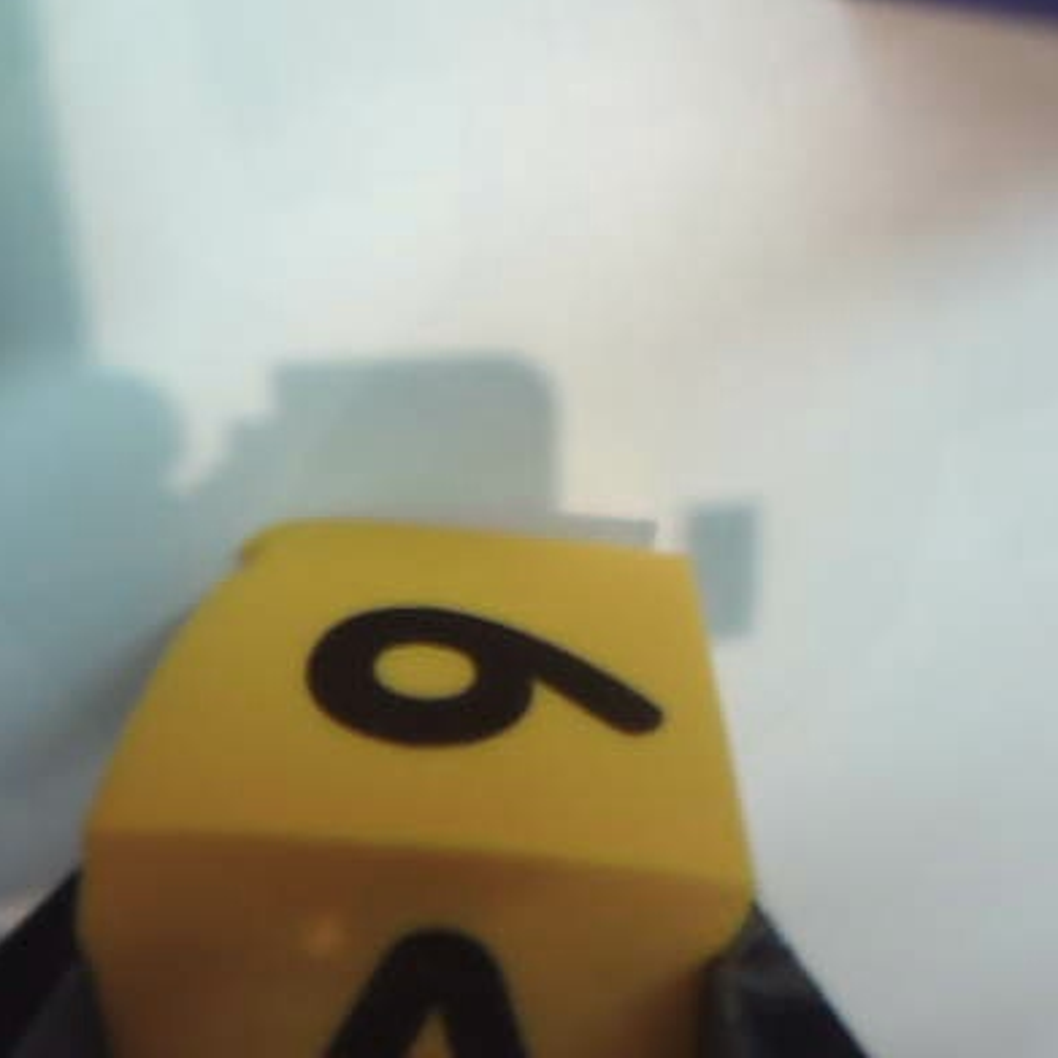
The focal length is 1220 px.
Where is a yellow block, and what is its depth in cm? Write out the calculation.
Position in the image: (415, 788)
Endpoints: (104, 790), (734, 790)
Span in the image = 734 − 104 = 630 px
Physical span ≈ 4.7 cm
Distance from the camera = focal length × physical span / span in the image = 1220 × 4.7 / 630 = 9.1 cm
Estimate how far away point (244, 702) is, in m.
0.10
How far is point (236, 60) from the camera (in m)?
0.12
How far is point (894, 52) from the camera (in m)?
0.13
